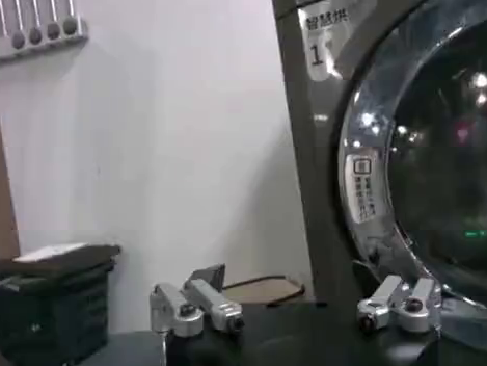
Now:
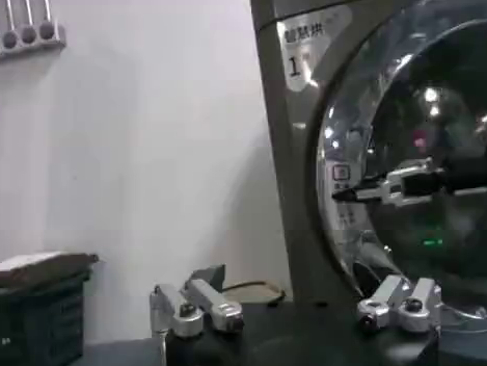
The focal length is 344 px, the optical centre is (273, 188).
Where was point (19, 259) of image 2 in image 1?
[46, 250]
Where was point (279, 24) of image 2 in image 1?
[300, 11]
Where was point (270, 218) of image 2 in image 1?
[290, 212]
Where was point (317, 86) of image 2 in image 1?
[340, 75]
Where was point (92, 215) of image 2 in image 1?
[115, 208]
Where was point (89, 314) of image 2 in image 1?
[113, 304]
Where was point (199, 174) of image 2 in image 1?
[219, 167]
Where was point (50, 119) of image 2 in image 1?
[74, 113]
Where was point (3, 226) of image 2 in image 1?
[32, 217]
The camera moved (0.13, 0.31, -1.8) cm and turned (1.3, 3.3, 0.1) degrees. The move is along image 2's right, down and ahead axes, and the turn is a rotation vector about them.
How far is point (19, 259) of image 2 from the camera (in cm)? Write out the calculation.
Same point in image 1: (46, 250)
Lens distortion: small
With the camera's turn undone = (46, 250) rotated by (-1.3, -3.3, -0.1) degrees = (15, 261)
Parallax in x = 15 - 19 = -4 px, too small to triangulate
Depth ≈ 159.1 cm
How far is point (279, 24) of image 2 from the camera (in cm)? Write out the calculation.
Same point in image 1: (300, 11)
Lens distortion: small
With the camera's turn undone = (300, 11) rotated by (-1.3, -3.3, -0.1) degrees = (280, 21)
Parallax in y = 21 - 24 = -3 px, too small to triangulate
Depth ≈ 56.5 cm
